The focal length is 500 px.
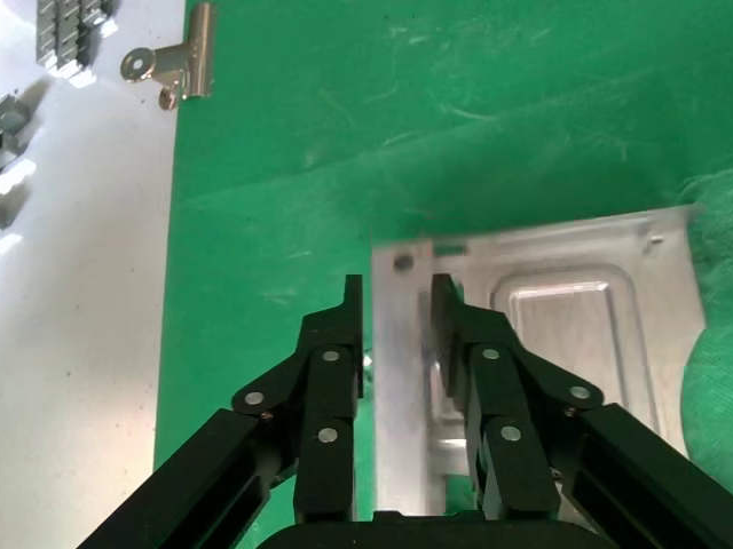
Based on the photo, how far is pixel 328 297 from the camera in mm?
225

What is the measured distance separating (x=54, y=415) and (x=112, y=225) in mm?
174

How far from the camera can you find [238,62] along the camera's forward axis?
0.952 ft

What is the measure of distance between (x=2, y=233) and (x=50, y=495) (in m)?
0.266

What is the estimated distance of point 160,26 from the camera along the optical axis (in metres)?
0.495

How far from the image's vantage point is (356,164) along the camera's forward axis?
0.802 feet

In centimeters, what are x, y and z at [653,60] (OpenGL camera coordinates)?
(12.1, 9.1, -21.0)

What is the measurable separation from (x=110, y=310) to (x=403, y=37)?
33.1 centimetres

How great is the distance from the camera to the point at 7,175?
0.511 m

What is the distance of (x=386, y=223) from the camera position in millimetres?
230

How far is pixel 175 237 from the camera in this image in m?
0.269

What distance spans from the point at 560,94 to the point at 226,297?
0.598ft

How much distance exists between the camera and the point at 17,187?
19.71 inches

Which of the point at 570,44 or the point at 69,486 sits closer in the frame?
the point at 570,44

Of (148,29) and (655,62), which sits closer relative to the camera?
(655,62)

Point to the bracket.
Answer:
(577, 331)

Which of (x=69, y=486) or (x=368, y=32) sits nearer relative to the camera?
(x=368, y=32)

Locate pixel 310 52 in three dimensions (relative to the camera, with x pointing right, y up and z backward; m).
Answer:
(-0.031, 0.122, -0.274)
